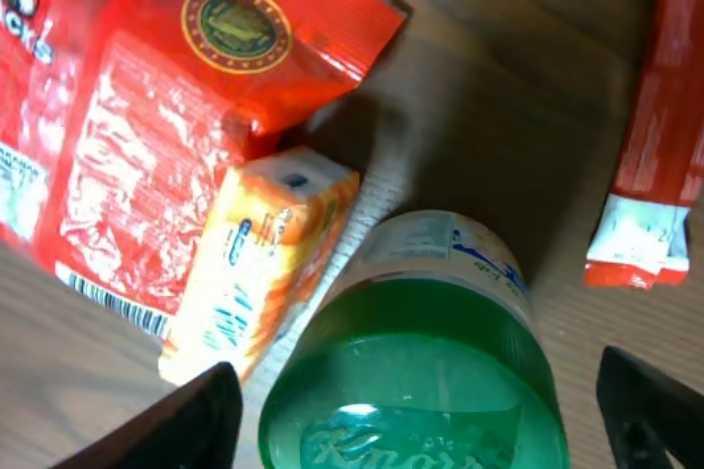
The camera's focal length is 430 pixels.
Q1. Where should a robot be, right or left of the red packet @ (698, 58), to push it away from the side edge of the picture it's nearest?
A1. right

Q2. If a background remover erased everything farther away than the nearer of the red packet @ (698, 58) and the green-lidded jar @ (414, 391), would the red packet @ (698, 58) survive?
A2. no

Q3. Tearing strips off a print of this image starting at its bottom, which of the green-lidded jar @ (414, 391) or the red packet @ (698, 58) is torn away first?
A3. the green-lidded jar

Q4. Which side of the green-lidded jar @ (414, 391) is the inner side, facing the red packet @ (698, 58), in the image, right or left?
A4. right

